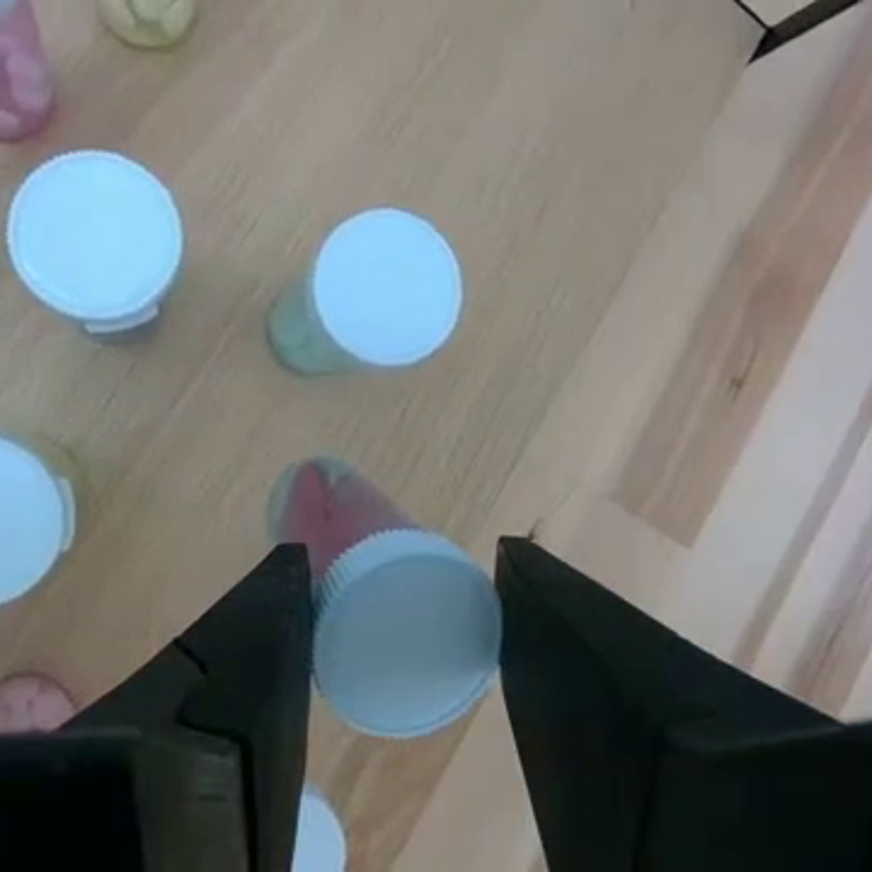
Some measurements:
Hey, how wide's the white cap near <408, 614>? 2.3 centimetres
